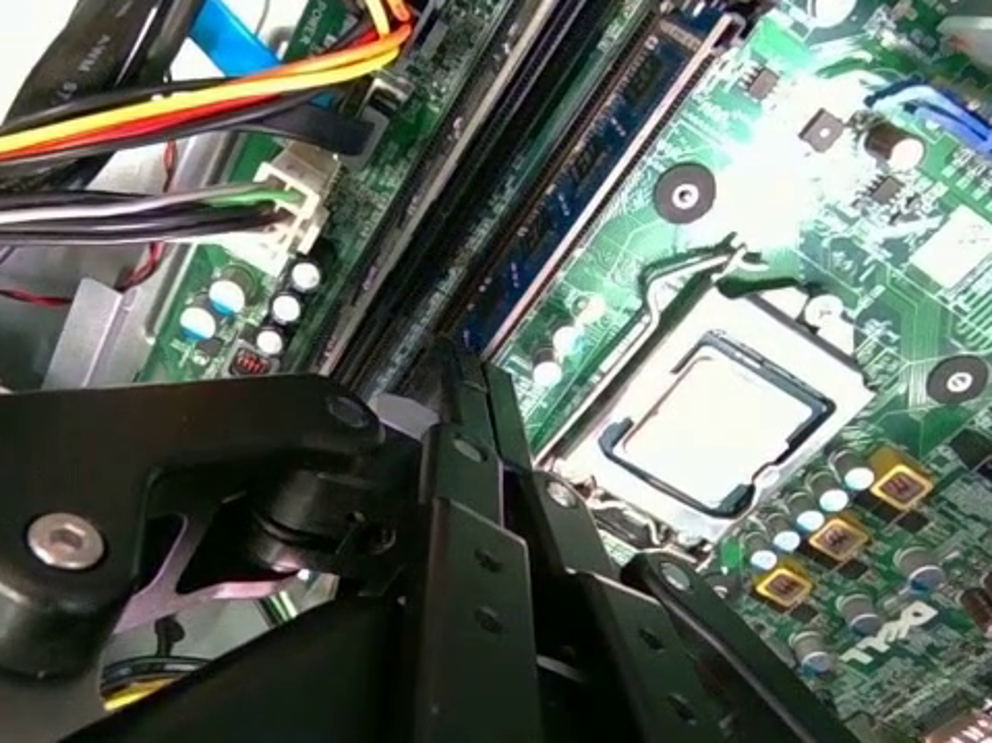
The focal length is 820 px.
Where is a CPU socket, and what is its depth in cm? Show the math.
Pixel: (734, 392)
Edges: (615, 497), (802, 322)
Span in the image = sqrt((802 - 615)^2 + (497 - 322)^2) = 256 px
Real span ≈ 5.6 cm
Distance = focal length * real span / span in the image = 820 * 5.6 / 256 = 17.9 cm
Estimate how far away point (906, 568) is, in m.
0.20
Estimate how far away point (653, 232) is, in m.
0.17
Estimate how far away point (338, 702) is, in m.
0.08
